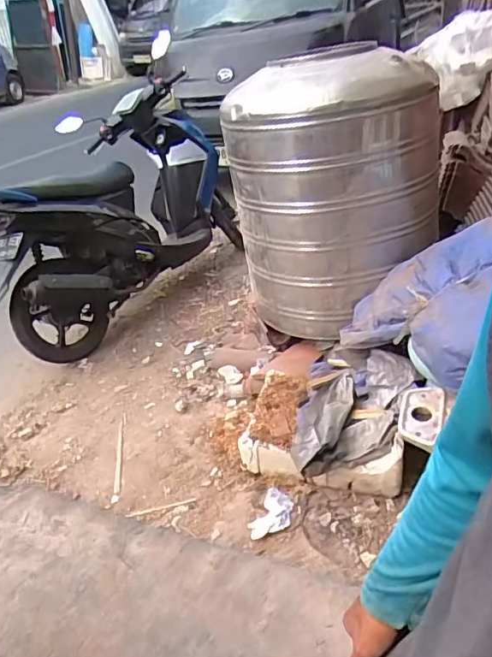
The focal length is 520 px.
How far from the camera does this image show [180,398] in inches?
86.66

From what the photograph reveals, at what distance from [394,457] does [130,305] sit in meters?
1.708

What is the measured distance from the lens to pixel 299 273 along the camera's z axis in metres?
2.064

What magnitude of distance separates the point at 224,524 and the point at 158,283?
1.616 metres

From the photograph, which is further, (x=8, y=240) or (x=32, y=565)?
(x=8, y=240)

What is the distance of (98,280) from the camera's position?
8.174ft

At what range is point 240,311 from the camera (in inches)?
108.49

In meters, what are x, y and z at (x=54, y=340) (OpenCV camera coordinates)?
(-0.907, 0.058, 2.502)

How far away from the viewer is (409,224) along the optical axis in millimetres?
2039

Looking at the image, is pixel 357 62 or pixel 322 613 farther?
pixel 357 62

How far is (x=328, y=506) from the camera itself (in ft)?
5.428

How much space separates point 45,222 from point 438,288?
167.1 cm

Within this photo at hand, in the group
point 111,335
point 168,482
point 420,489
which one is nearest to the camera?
point 420,489

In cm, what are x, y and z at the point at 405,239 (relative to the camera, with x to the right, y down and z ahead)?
(63.1, -35.5, 206.2)

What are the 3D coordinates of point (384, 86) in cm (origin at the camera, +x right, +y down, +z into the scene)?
(50.7, -88.4, 189.5)

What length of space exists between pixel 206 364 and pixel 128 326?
626 mm

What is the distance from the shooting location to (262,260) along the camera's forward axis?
2.153 m

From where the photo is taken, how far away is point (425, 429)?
140.6cm

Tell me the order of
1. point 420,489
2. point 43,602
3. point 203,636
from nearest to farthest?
point 420,489 → point 203,636 → point 43,602

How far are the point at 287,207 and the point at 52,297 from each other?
3.639 ft

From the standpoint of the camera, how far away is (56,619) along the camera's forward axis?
4.713ft

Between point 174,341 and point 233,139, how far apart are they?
1.029m
